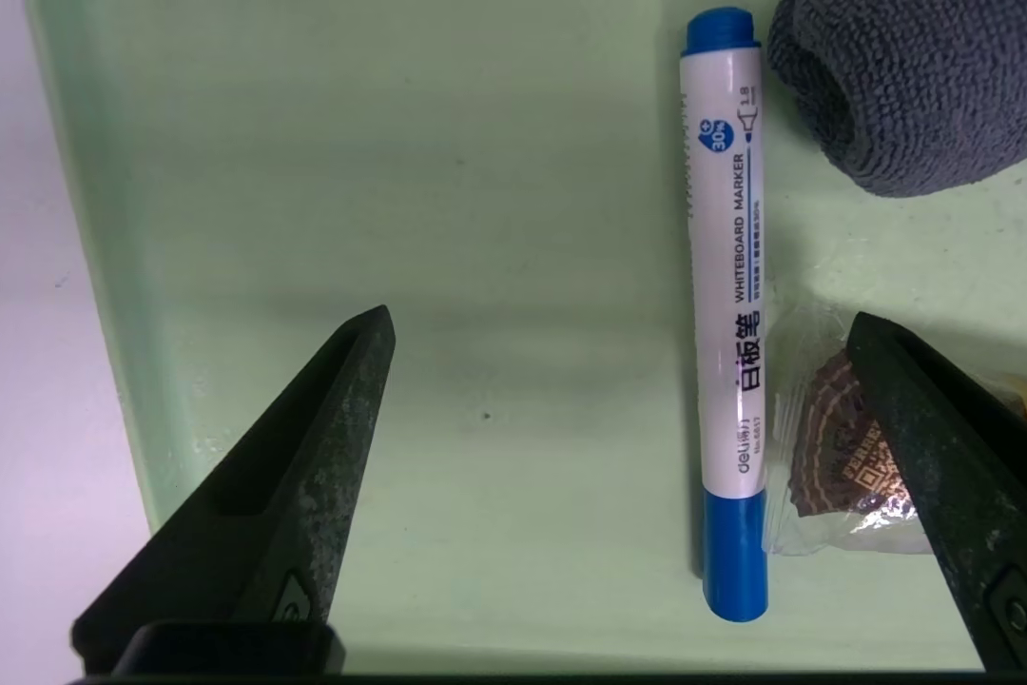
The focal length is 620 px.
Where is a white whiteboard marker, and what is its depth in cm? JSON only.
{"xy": [728, 315], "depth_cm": 13.5}
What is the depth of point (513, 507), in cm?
17.1
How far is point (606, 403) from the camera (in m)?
0.159
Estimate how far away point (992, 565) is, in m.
0.081
